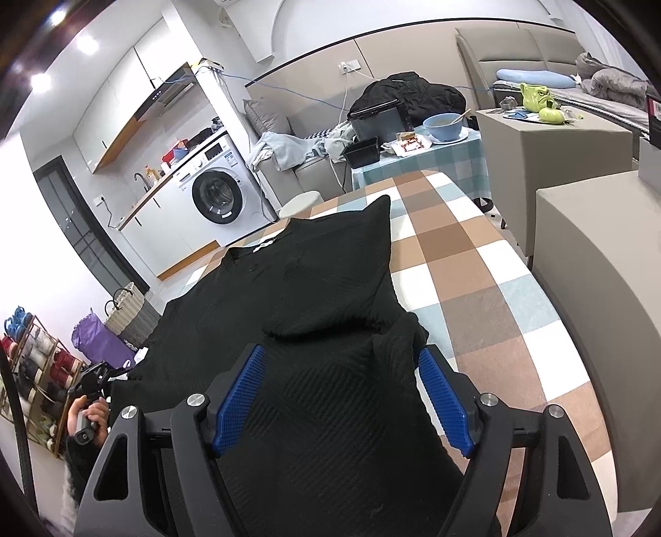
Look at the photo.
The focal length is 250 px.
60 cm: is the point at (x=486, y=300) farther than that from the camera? No.
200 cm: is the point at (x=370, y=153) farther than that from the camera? No.
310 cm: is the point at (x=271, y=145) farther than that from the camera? No.
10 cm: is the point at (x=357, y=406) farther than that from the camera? Yes.
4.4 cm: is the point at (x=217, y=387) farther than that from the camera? Yes.
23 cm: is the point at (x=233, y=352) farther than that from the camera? Yes.
